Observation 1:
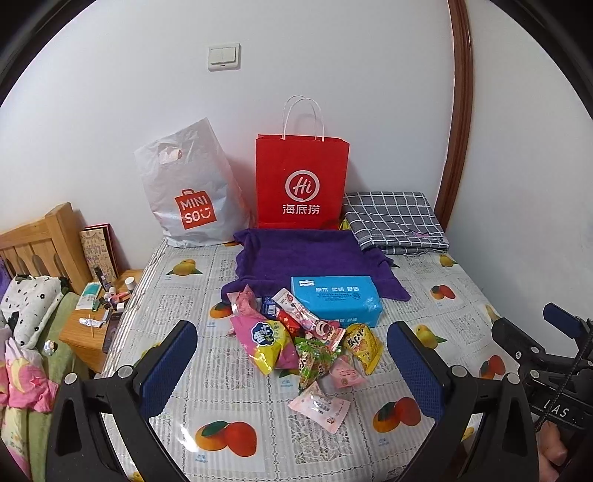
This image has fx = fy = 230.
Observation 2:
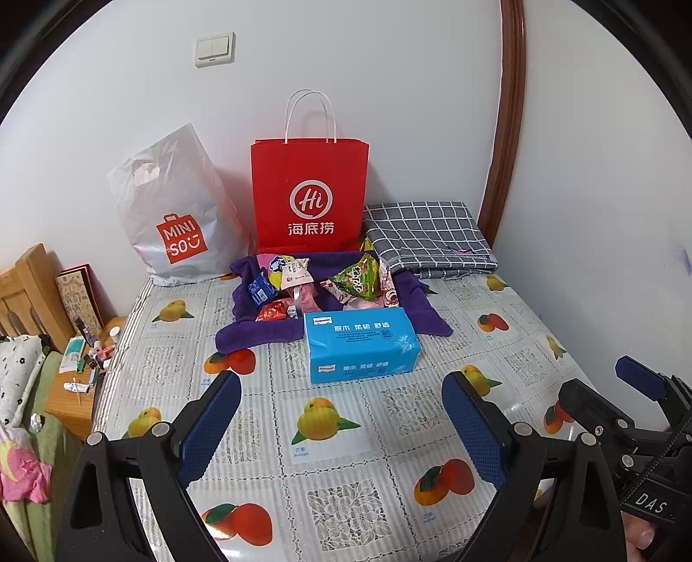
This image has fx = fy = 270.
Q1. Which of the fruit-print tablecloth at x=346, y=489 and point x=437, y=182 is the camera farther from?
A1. point x=437, y=182

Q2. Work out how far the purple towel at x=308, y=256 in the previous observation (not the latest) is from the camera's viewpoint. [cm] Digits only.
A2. 56.1

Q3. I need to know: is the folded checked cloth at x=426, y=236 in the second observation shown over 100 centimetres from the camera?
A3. No.

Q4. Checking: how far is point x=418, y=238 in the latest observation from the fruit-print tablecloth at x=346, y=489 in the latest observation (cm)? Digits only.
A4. 54.4

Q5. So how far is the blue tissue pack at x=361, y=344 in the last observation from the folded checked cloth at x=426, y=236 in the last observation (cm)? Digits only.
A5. 40.4

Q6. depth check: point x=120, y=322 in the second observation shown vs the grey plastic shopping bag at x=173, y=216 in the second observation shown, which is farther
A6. point x=120, y=322 in the second observation shown

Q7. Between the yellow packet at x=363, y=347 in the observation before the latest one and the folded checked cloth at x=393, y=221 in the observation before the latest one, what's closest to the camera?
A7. yellow packet

